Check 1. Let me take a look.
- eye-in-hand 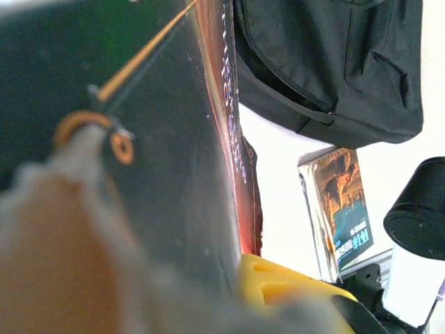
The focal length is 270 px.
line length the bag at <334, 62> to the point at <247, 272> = 34 cm.
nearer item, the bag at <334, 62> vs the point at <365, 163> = The bag at <334, 62>.
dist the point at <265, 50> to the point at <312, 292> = 32 cm.
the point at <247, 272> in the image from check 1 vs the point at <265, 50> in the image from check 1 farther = The point at <265, 50> in the image from check 1.
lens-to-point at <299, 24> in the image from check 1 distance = 33 cm.
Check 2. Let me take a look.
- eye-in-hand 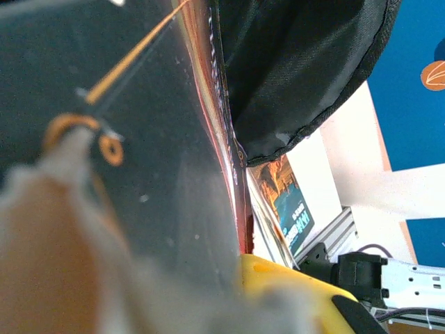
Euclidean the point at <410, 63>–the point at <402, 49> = 4 cm.
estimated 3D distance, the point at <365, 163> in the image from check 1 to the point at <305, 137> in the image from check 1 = 18 cm.
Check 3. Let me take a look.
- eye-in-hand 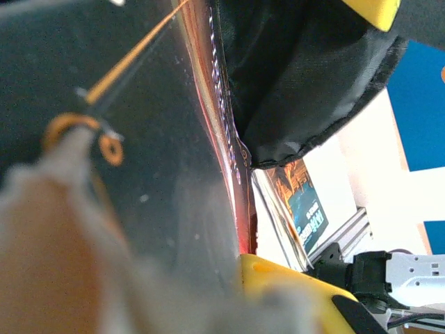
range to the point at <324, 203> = 59 cm.
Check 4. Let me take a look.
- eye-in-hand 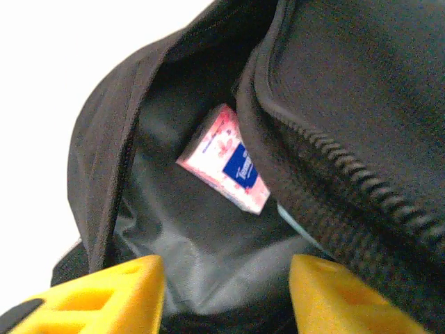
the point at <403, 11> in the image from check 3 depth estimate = 9 cm.
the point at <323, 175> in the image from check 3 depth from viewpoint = 62 cm.
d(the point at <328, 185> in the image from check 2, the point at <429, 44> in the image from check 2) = 37 cm.
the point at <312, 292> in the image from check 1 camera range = 7 cm.
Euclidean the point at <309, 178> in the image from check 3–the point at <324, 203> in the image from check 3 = 7 cm.
